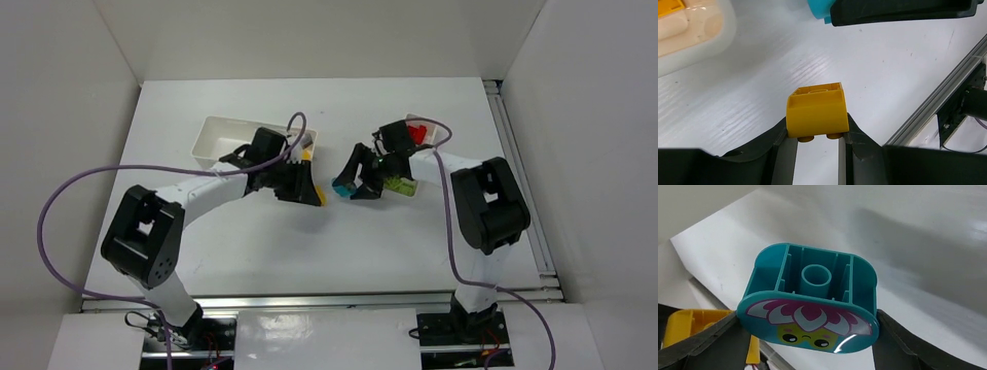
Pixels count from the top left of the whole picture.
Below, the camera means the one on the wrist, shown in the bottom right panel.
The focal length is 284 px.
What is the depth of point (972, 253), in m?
0.12
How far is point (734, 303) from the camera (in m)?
0.50
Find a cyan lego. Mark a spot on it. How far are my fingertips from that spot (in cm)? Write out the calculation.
Where the fingertips would meet: at (810, 314), depth ≈ 14.9 cm
Cyan lego: at (812, 298), depth ≈ 11.2 cm
Forward = object depth - fingertip depth = 11.2 - 14.9 = -3.7 cm
Right of the fingertips ≈ 0.2 cm
Down from the fingertips ≈ -1.1 cm
Total distance = sqrt(forward^2 + right^2 + down^2) = sqrt((-3.7)^2 + 0.2^2 + (-1.1)^2) = 3.9 cm
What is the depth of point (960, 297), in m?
0.13
